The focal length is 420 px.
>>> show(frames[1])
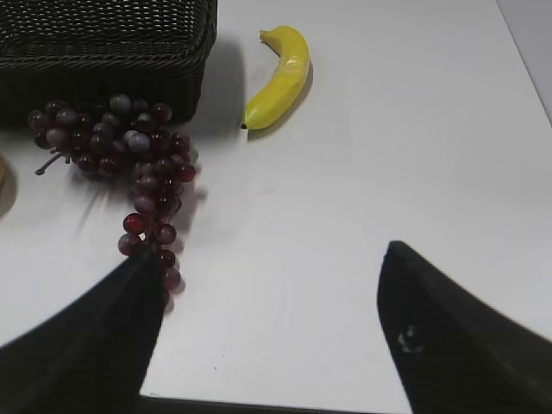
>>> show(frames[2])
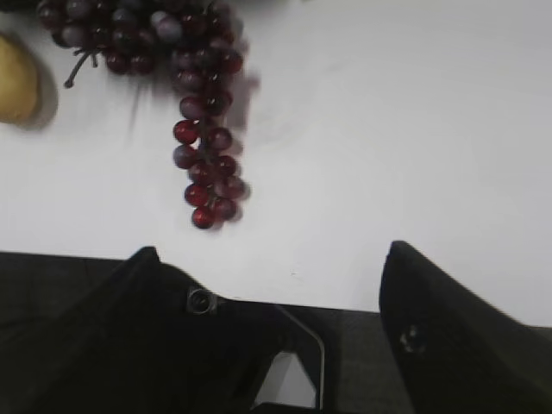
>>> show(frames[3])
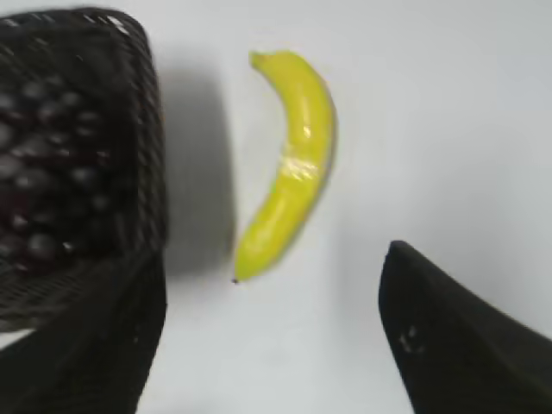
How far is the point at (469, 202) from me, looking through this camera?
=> 31.3 cm
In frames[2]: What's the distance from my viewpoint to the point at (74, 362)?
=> 7.0 cm
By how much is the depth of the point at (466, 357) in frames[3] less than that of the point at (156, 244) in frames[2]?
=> 26.2 cm
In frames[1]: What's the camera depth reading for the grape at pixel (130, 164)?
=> 37.1 cm
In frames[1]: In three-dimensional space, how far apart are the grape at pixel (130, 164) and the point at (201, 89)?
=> 16.2 cm
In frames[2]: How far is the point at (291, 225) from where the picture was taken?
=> 31.7 cm
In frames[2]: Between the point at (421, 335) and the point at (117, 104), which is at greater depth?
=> the point at (117, 104)
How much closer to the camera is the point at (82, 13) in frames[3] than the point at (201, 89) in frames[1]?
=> 23.9 cm
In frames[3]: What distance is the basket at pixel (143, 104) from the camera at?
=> 24.6 cm
